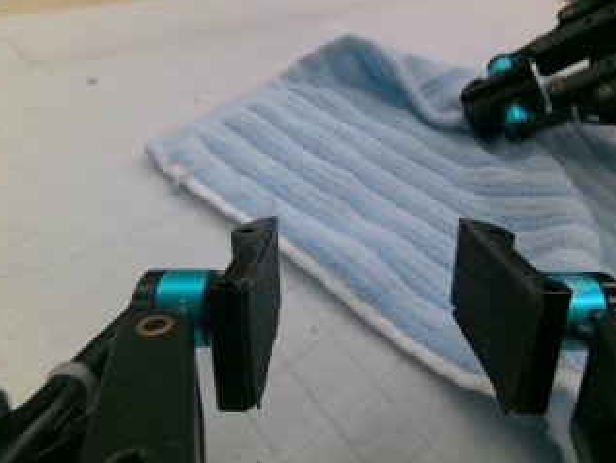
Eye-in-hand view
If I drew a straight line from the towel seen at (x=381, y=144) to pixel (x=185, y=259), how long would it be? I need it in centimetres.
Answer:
roughly 12.2 centimetres
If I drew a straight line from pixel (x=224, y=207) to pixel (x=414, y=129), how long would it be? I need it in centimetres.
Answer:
roughly 12.2 centimetres
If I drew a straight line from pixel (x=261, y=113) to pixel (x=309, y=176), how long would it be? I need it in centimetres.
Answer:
roughly 5.0 centimetres
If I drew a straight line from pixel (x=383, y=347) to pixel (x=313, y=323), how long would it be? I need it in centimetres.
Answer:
roughly 2.7 centimetres
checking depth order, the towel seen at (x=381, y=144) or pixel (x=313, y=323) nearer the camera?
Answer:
pixel (x=313, y=323)
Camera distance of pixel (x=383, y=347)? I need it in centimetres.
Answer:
roughly 15.3 centimetres
